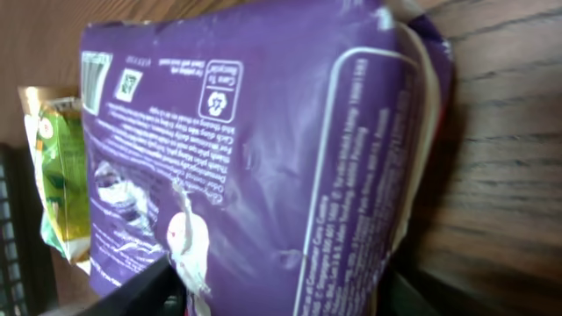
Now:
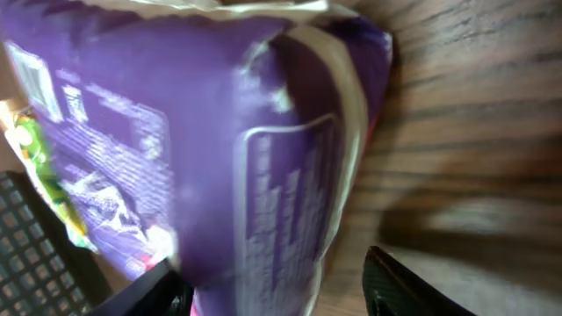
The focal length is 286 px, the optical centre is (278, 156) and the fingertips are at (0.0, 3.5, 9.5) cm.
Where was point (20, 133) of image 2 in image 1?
[43, 126]
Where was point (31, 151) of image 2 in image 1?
[46, 144]
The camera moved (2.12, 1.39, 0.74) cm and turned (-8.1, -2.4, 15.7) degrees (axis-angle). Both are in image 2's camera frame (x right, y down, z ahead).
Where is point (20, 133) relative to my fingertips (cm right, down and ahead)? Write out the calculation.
Same point in image 1: (43, 126)
Lens distortion: small
With the camera's turn undone = (43, 126) rotated by (8.1, 2.4, -15.7) degrees = (56, 149)
Shift in x = 56 - 20 = 36 px
Pixels from centre = 56 - 278 = -222 px
Depth = (focal length * move right - pixels from centre * move ahead) / shift = (286 * 2.12 - (-222) * 0.74) / 36 = (606.32 - (-164.28)) / 36 = 770.6 / 36 = 21.4 cm
Right of the camera: about -19.6 cm
Down from the camera: about -1.7 cm
Offset = (right, down, depth) - fingertips = (-19.6, -1.7, 21.4) - (0.0, 3.5, 9.5) = (-19.6, -5.2, 11.9) cm
Is that point where the fingertips would close? no
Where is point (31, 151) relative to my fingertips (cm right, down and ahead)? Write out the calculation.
Same point in image 1: (46, 144)
Lens distortion: small
With the camera's turn undone = (46, 144) rotated by (8.1, 2.4, -15.7) degrees = (65, 165)
Shift in x = 65 - 31 = 34 px
Pixels from centre = 65 - 278 = -213 px
Depth = (focal length * move right - pixels from centre * move ahead) / shift = (286 * 2.12 - (-213) * 0.74) / 34 = (606.32 - (-157.62)) / 34 = 763.94 / 34 = 22.5 cm
Right of the camera: about -19.7 cm
Down from the camera: about -0.4 cm
Offset = (right, down, depth) - fingertips = (-19.7, -0.4, 22.5) - (0.0, 3.5, 9.5) = (-19.7, -3.9, 13.0) cm
Is that point where the fingertips would close? no
